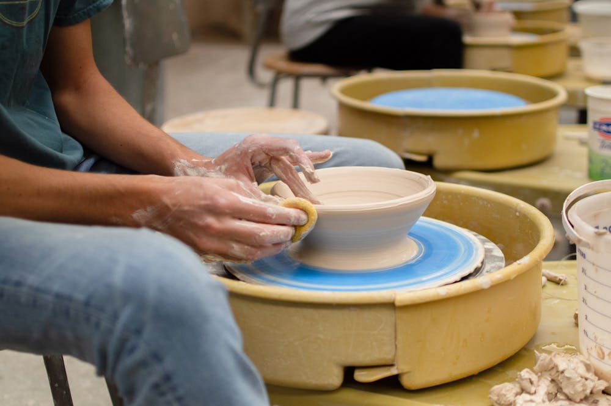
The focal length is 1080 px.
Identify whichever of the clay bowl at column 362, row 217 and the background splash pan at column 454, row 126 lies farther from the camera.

background splash pan

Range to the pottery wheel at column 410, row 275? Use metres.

1.34

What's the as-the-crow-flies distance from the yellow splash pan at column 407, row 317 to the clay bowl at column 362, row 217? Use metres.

0.16

